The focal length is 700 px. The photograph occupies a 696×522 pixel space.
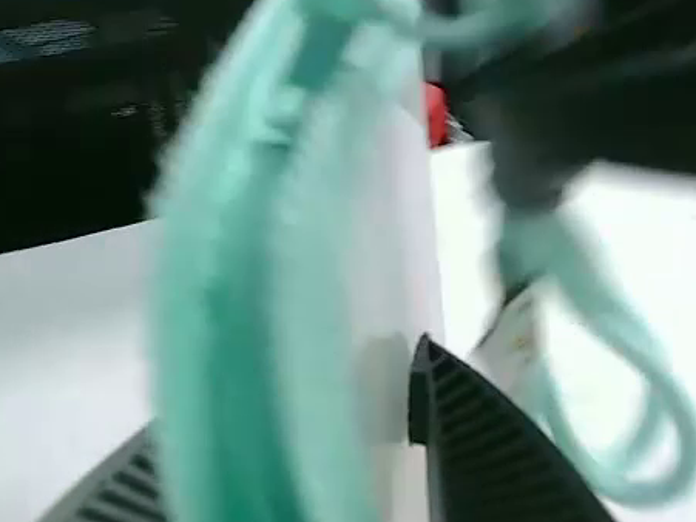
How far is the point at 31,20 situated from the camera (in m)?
0.423

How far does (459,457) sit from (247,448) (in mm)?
47

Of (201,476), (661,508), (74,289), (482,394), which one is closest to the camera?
(201,476)

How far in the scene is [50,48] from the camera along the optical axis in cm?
45.2

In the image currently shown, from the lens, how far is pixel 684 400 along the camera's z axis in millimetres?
359

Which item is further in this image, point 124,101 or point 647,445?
point 124,101

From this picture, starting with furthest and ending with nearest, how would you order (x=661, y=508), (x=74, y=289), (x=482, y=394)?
(x=74, y=289) > (x=661, y=508) > (x=482, y=394)

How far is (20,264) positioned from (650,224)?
0.436 metres

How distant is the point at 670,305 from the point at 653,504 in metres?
0.152

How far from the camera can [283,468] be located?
11.3 cm

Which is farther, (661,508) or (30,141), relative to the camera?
(30,141)

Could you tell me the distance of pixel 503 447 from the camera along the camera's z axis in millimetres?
140

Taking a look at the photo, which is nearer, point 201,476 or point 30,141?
point 201,476

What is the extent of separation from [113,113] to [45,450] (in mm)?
285

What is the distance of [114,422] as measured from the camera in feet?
1.109

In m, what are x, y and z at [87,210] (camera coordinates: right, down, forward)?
(-0.218, -0.042, 0.577)

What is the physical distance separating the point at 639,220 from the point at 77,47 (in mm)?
410

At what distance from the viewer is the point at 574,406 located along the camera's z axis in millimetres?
362

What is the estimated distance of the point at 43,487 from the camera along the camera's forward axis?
12.21 inches

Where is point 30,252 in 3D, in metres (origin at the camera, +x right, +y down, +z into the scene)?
(-0.218, -0.006, 0.473)

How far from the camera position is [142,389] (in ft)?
1.154

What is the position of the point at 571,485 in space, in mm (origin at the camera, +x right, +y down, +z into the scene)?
(40, 40, 128)

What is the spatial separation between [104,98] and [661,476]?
0.433 m
